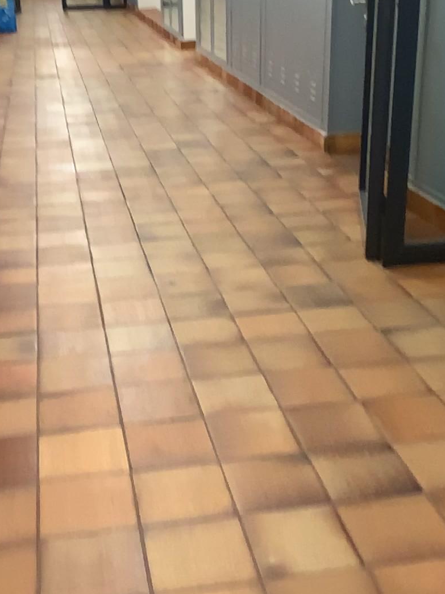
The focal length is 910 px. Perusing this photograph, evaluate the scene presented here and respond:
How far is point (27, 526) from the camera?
2286 mm

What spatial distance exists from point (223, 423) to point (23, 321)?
111 cm

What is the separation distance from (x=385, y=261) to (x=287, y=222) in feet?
2.70

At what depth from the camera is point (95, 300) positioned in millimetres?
3702

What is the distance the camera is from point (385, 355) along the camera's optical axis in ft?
10.5

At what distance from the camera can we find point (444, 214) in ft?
14.1

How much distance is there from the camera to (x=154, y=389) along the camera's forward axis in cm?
297

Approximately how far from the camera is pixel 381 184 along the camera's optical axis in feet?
12.5

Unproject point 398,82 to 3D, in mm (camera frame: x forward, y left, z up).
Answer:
(3632, -704, 860)

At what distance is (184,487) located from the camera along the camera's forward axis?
2442mm

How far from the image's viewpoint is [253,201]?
4951mm

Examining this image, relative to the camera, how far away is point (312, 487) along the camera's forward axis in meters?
2.44

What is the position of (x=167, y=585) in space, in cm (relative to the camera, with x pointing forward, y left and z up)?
(208, 12, -66)

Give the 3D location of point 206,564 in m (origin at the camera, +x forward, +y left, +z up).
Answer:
(2.15, 0.04, -0.63)
